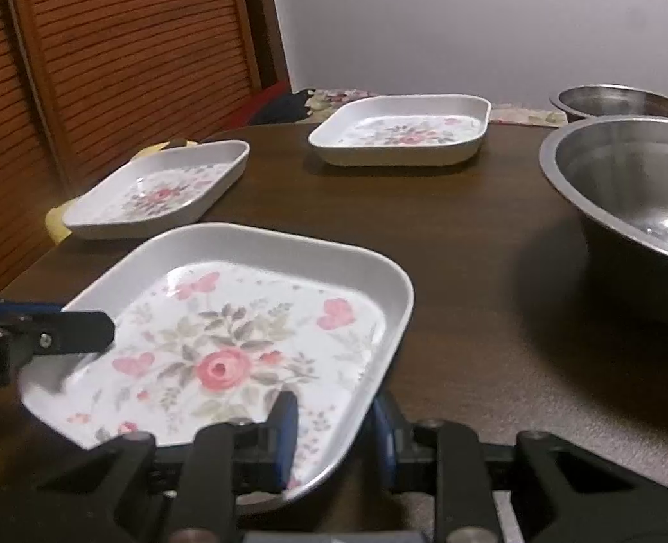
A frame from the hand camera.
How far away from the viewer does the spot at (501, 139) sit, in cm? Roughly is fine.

39 cm

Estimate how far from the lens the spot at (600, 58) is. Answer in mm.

1708 mm

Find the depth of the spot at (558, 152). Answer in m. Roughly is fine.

0.21 m

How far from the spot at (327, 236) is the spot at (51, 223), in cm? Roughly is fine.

45 cm

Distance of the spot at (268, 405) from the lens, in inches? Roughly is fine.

6 in

